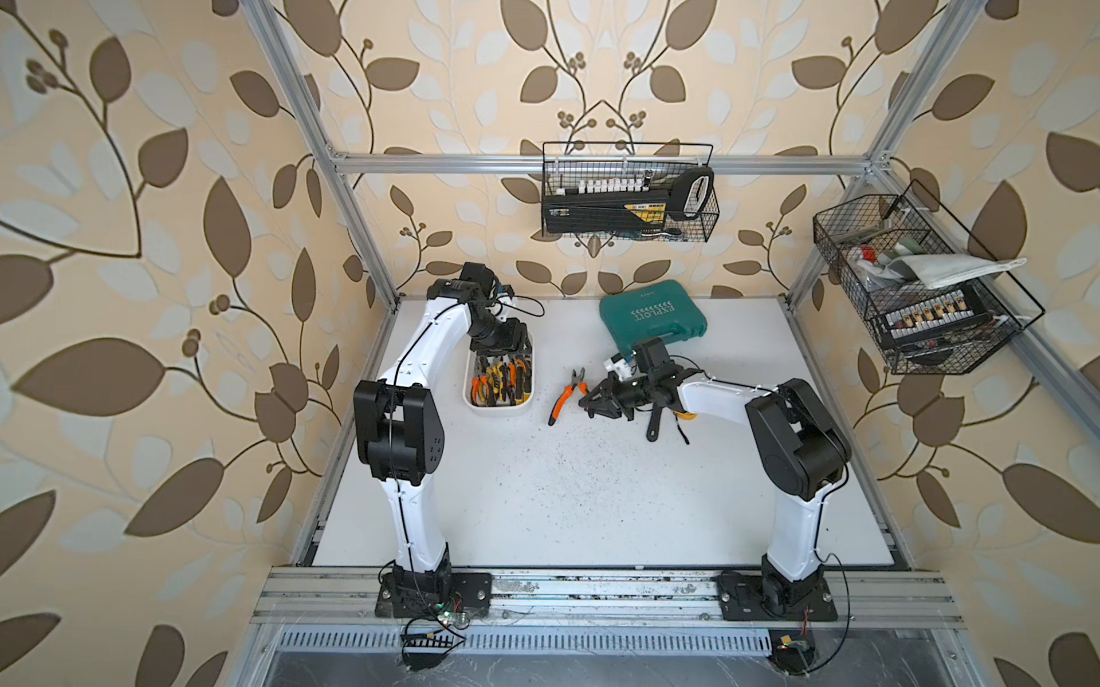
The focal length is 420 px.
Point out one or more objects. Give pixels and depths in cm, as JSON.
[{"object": "aluminium front rail", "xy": [286, 596], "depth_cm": 76.6}, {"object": "green plastic tool case", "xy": [662, 312], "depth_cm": 113.3}, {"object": "black yellow tool case", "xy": [566, 213], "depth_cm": 84.7}]
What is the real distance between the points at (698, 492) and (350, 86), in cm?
108.2
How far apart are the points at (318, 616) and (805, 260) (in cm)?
136.7
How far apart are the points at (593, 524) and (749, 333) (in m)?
0.666
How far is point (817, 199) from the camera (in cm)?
101.8
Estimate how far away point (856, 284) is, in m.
0.738
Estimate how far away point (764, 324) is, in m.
1.178
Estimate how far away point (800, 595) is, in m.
0.648
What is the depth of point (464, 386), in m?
0.968
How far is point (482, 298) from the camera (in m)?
0.709
